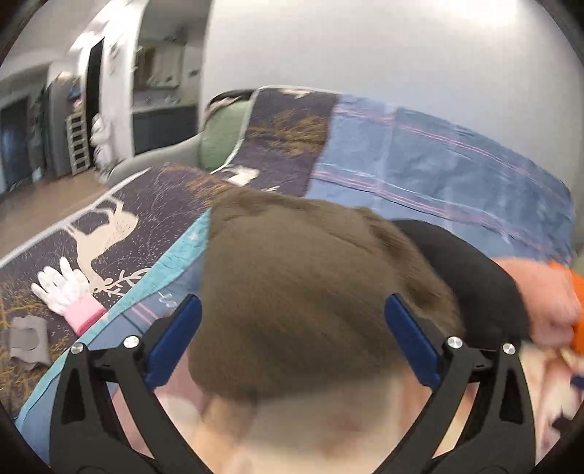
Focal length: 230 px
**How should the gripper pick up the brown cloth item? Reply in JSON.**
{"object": "brown cloth item", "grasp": "pinch a raised fold between both fingers", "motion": "lift slowly", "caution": "avoid catching the bedding underneath"}

**Estimate depth: the point @ (222,138).**
1.017m

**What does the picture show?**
A two-fingered gripper reaches toward a crumpled brown cloth item on a bed with patterned bedding, with other soft items nearby and a room behind.

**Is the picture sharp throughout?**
No, parts are blurred.

